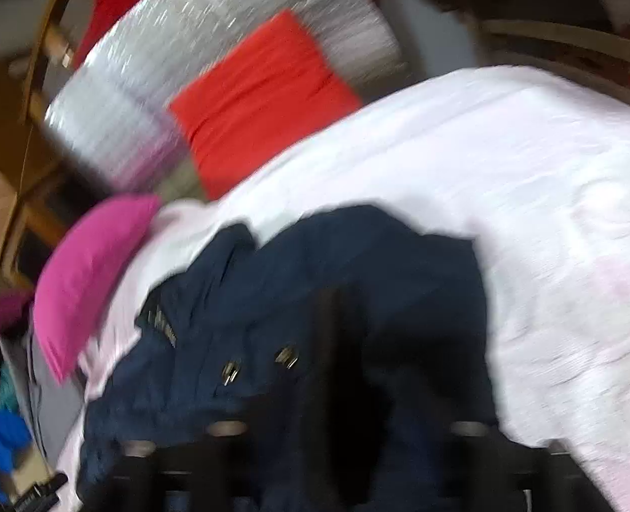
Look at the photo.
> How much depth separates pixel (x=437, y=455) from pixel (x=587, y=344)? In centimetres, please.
4.4cm
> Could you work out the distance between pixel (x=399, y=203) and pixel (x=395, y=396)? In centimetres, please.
20.0cm
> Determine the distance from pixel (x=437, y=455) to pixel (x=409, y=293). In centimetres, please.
8.9cm
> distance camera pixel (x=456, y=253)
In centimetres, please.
16.0cm
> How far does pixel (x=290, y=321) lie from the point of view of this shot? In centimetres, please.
18.9cm
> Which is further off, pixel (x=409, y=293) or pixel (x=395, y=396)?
Pixel (x=409, y=293)
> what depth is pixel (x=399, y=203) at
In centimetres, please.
28.3cm
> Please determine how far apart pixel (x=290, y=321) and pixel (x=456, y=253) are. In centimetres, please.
10.8cm
